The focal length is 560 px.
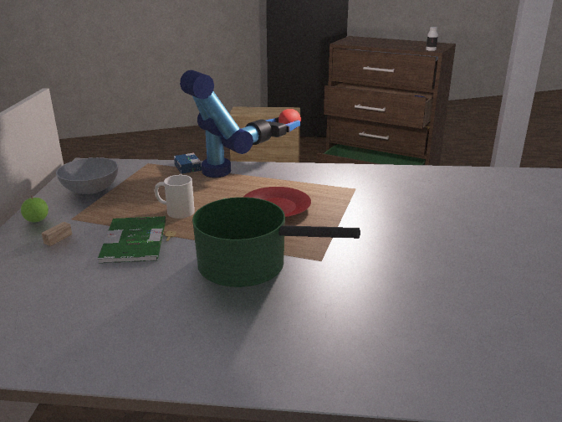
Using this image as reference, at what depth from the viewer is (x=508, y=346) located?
1014 mm

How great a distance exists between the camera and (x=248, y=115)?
2.95 meters

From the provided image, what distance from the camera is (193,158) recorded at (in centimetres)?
174.0

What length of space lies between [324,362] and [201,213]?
1.491 feet

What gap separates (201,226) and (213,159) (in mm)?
458

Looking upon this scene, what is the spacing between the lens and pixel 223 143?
65.07 inches

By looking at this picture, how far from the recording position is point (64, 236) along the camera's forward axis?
1.35m

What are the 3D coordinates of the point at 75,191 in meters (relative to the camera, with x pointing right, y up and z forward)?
(-0.578, 0.055, 1.545)

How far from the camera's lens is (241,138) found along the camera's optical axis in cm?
161.2

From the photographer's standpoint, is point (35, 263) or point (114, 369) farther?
point (35, 263)

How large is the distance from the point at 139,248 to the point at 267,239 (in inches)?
13.29

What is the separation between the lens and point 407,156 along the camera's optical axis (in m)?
2.84

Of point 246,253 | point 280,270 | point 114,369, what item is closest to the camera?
point 114,369

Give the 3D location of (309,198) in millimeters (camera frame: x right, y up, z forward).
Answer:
(74, 35, 1510)

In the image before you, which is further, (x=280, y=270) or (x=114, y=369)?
(x=280, y=270)

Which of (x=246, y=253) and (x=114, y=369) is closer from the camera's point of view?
(x=114, y=369)

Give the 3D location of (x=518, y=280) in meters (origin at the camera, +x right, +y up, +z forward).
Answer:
(0.495, -0.145, 1.196)

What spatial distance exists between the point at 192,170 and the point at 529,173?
1.01 meters

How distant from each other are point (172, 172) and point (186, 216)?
0.32 m

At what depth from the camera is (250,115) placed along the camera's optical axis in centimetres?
294.6

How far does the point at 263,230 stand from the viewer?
4.307 feet

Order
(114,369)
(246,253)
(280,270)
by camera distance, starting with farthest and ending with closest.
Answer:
(280,270) > (246,253) > (114,369)

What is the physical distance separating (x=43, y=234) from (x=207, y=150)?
1.806 ft
